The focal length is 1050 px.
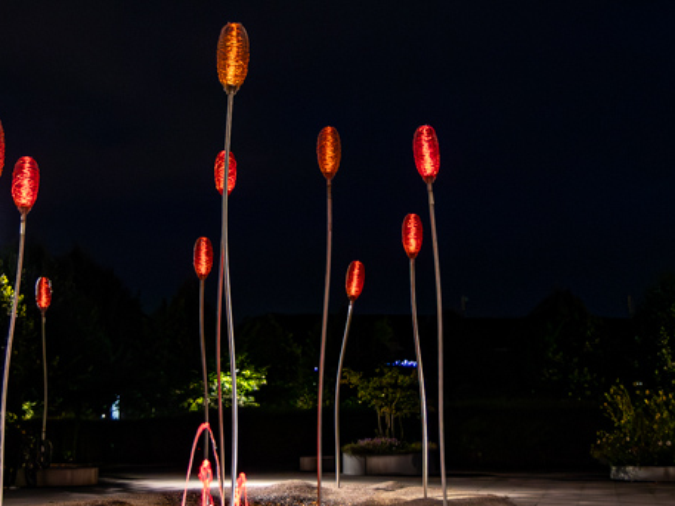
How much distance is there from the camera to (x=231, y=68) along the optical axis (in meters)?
11.6

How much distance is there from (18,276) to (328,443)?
2152cm

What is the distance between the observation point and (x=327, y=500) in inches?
678

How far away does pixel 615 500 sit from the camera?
17366 mm

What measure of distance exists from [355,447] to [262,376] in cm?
2082

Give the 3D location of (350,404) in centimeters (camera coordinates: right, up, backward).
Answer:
(47, -553, -3807)

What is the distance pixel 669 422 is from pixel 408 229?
10.4 meters

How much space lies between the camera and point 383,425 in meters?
31.1

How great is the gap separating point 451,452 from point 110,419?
41.3 ft

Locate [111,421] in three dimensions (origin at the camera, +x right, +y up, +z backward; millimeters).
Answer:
(-7889, -5876, -36165)

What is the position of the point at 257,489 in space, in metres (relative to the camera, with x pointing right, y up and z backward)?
(-1.57, -4.63, -20.42)

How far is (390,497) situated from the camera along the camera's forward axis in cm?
1743

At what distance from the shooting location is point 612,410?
27.1 meters

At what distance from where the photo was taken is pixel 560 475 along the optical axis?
25.2 meters

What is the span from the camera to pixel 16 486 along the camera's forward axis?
22.0m

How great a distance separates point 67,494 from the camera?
19.7m

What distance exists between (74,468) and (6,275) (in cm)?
1142

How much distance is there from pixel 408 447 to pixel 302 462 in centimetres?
321
